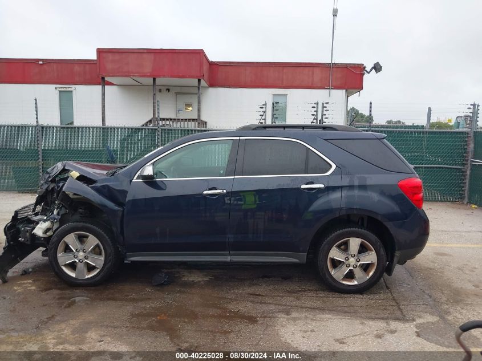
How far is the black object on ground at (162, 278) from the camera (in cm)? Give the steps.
Edges: (150, 281), (171, 277)
True size ≈ 24.1 cm
Size in pixels = √((171 - 150)² + (281 - 277)²) = 21 px
Focal length ≈ 390 px
Depth = focal length · true size / size in pixels = 390 · 24.1 / 21 = 447.6 cm
